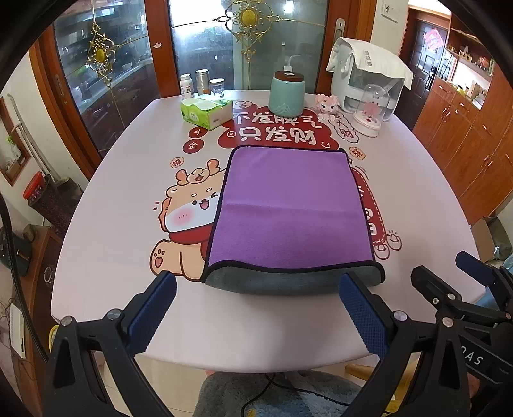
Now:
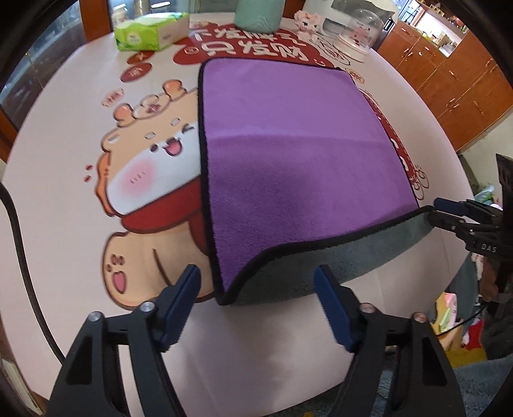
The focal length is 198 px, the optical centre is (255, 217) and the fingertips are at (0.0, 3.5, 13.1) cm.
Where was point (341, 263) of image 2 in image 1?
[273, 283]
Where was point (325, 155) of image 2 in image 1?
[291, 221]
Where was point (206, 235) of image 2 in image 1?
[207, 251]
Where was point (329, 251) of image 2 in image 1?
[267, 274]
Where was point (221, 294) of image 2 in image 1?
[203, 279]
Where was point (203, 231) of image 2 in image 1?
[206, 249]
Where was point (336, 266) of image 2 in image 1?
[269, 284]
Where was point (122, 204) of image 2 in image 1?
[171, 227]
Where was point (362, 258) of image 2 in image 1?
[290, 284]
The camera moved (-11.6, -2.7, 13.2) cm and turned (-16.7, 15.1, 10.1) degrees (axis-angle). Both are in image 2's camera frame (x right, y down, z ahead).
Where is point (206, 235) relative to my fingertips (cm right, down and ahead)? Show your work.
Match in image 1: (207, 251)
Lens distortion: small
Without the rotation = (207, 251) rotated by (16.7, -15.1, -10.1) degrees = (150, 207)
Disparity in x = 150 − 206 = -56 px
Pixels from centre = 150 − 255 = -105 px
Depth = (focal length × move right − pixels from centre × move ahead) / disparity = (198 × (-11.6) − (-105) × 13.2) / (-56) = (-2296.8 − (-1386)) / (-56) = -910.8 / (-56) = 16.3 cm
Right of the camera = (x − centre x) × depth / focal length = (206 − 255) × 16.3 / 198 = -4.0 cm
Down from the camera = (y − centre y) × depth / focal length = (235 − 217) × 16.3 / 198 = 1.5 cm
From the fingertips = (right, down, depth) − fingertips = (-4.0, 1.5, 16.3) − (0.0, 3.5, 13.1) = (-4.0, -2.0, 3.2) cm
Would the fingertips close on that exact spot? no
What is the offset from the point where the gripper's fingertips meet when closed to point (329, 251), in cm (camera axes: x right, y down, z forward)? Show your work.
Match in image 1: (267, 274)
Lens distortion: small
Without the rotation = (267, 274) rotated by (16.7, -15.1, -10.1) degrees = (219, 217)
Disparity in x = 219 − 329 = -110 px
Pixels from centre = 219 − 255 = -36 px
Depth = (focal length × move right − pixels from centre × move ahead) / disparity = (198 × (-11.6) − (-36) × 13.2) / (-110) = (-2296.8 − (-475.2)) / (-110) = -1821.6 / (-110) = 16.6 cm
Right of the camera ≈ 6.6 cm
Down from the camera ≈ 3.1 cm
From the fingertips = (right, down, depth) − fingertips = (6.6, 3.1, 16.6) − (0.0, 3.5, 13.1) = (6.6, -0.4, 3.5) cm
Would the fingertips close on that exact spot? no
